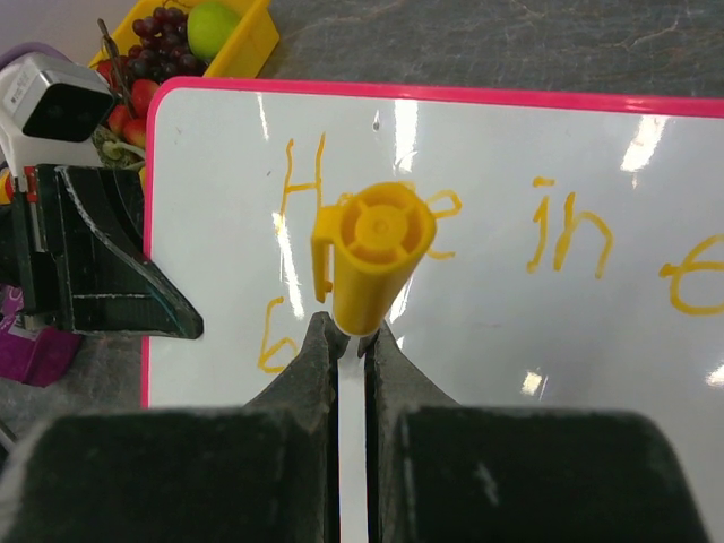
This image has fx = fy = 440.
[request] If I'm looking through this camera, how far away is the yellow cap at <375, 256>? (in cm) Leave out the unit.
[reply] 6.2
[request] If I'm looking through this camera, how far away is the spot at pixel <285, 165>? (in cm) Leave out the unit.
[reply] 21.5
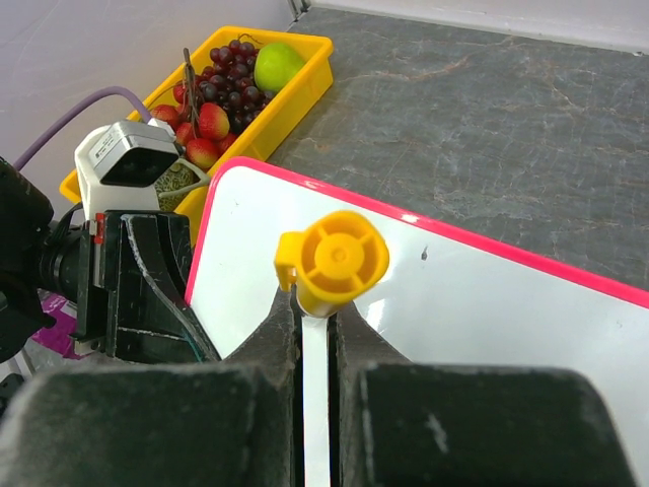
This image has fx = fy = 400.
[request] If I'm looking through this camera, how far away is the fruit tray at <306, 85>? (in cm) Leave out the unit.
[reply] 52.6
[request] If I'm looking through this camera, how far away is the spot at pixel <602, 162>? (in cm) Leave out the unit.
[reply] 37.7
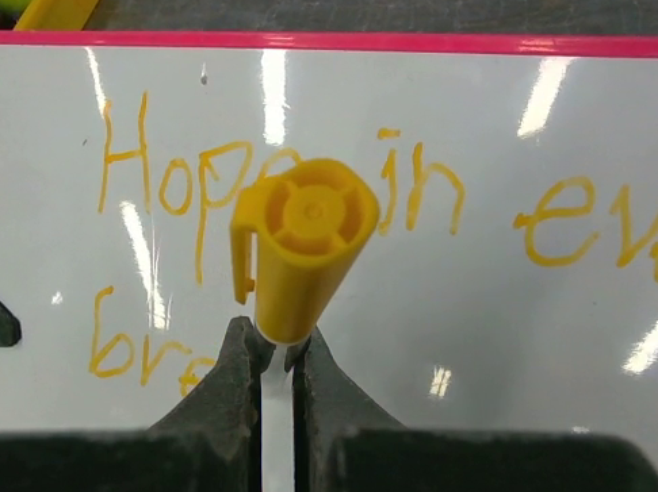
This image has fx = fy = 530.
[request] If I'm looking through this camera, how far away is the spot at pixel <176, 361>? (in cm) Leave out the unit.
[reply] 21.9
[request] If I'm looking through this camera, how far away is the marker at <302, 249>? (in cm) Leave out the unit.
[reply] 6.1
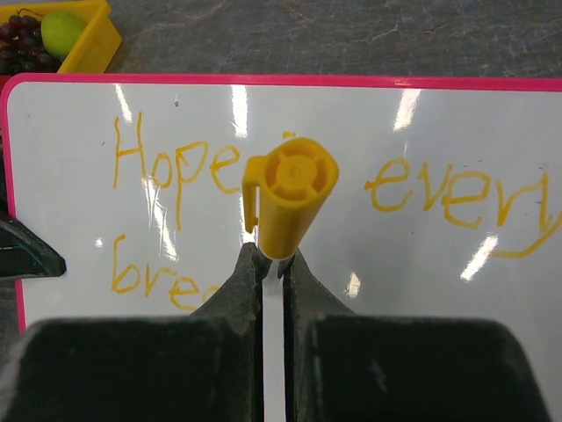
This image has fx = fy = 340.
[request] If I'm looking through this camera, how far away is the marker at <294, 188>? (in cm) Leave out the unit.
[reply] 6.1
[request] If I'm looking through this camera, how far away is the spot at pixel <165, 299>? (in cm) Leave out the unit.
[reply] 23.4
